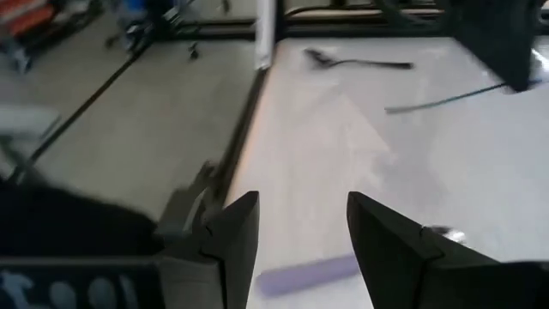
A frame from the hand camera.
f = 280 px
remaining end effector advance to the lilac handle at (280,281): 7 centimetres.
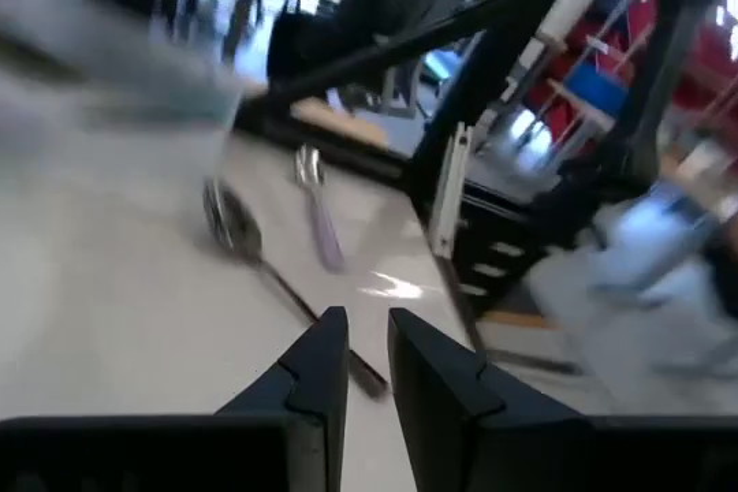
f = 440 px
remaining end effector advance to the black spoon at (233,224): 21 centimetres.
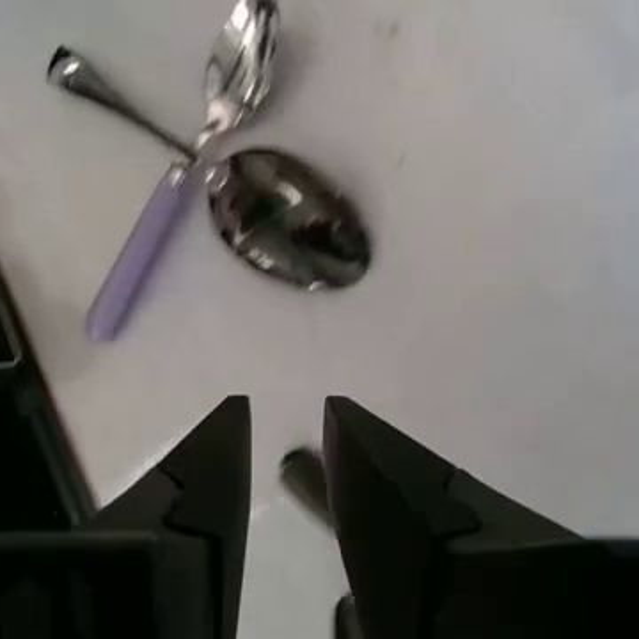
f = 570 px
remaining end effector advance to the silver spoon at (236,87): 14 centimetres.
